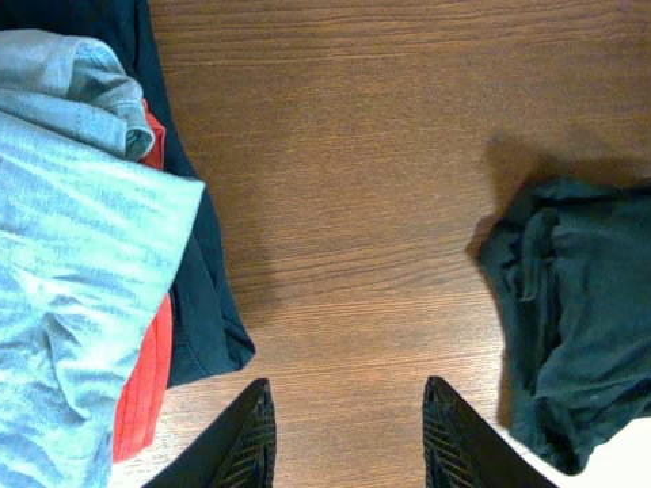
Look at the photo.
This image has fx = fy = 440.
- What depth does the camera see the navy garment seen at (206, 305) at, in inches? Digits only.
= 11.6
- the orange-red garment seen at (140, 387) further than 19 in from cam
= no
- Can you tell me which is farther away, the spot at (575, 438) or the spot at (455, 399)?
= spot at (575, 438)
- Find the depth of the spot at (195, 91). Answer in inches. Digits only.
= 12.3
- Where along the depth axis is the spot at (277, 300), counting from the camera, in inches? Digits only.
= 13.3
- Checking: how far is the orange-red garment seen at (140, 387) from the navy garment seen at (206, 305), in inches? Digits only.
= 2.4
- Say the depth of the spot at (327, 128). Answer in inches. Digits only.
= 12.4
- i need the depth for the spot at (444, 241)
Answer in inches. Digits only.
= 12.9
